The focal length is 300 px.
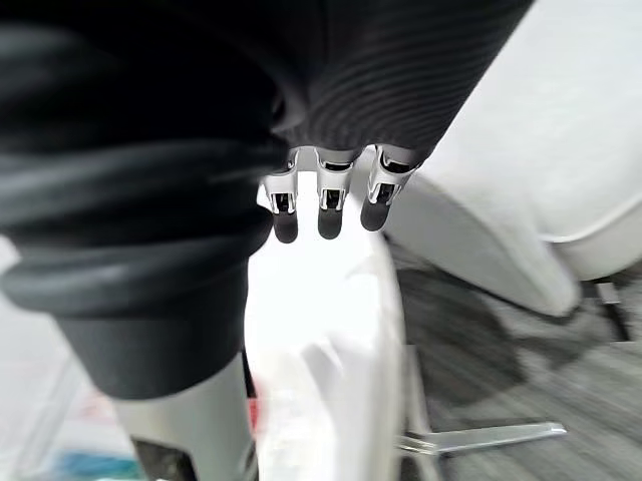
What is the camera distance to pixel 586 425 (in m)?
0.458

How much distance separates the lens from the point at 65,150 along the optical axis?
0.042m

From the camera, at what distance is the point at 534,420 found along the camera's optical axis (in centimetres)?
51.1

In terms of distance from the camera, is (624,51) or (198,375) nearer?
(198,375)

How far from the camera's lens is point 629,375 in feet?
1.463

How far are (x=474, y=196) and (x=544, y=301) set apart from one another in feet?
0.671

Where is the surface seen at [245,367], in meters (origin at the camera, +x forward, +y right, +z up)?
(0.212, -0.047, -0.081)

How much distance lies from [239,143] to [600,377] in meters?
0.667

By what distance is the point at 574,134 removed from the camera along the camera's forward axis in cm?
28.1

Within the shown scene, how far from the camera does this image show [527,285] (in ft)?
1.160

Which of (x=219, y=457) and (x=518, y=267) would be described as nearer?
(x=219, y=457)

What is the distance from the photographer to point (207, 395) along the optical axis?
0.211ft

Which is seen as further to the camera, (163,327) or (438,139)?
(438,139)

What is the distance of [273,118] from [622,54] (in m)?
0.393

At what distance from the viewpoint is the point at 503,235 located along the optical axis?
30.2 centimetres

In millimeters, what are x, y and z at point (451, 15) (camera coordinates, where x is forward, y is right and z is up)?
(53, 25, 42)

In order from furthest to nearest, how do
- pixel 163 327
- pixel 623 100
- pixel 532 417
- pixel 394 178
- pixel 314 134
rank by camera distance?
pixel 532 417 > pixel 623 100 > pixel 394 178 > pixel 314 134 > pixel 163 327

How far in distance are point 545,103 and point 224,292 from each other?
0.392m

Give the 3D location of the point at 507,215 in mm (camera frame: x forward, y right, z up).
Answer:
(304, 196, 37)

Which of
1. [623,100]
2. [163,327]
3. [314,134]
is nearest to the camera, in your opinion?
[163,327]

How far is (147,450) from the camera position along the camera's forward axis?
62mm

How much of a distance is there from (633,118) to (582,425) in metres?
0.462

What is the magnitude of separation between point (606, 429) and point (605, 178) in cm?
41.0
